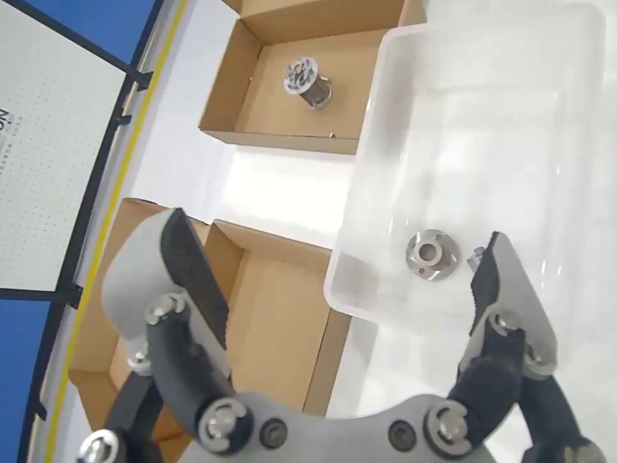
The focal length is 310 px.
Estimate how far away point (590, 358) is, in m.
0.254
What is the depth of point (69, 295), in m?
1.647
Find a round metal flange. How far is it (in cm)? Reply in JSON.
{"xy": [432, 255], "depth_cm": 32.9}
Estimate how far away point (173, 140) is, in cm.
156.8
